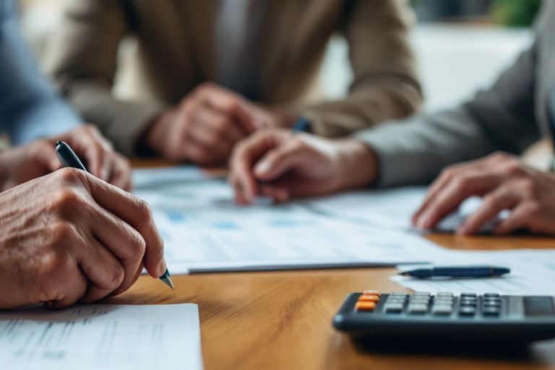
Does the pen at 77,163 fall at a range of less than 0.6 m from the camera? No.
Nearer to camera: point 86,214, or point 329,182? point 86,214
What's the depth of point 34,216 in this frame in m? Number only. 0.745
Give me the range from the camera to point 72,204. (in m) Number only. 0.742
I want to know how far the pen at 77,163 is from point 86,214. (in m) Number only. 0.075
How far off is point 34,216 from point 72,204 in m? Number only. 0.025
